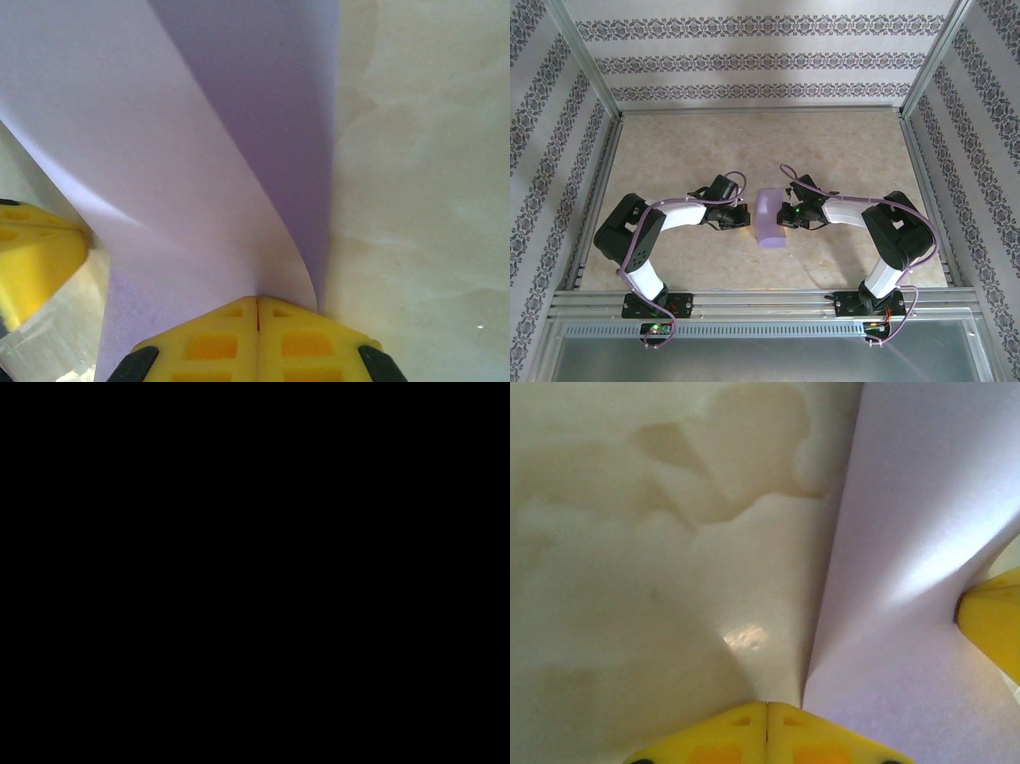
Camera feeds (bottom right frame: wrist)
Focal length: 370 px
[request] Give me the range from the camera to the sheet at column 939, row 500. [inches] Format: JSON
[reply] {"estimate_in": 4}
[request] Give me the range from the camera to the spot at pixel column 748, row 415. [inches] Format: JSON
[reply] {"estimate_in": 3}
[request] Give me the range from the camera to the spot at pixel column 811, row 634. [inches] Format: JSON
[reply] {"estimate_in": 4}
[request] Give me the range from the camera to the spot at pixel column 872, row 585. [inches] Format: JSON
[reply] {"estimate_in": 4}
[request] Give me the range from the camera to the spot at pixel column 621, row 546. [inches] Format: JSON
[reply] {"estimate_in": 3}
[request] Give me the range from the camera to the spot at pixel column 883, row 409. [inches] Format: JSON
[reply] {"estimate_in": 4}
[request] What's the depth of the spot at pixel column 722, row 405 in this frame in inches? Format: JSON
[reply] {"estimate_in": 3}
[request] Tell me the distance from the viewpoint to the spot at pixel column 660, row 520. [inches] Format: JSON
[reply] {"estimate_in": 3}
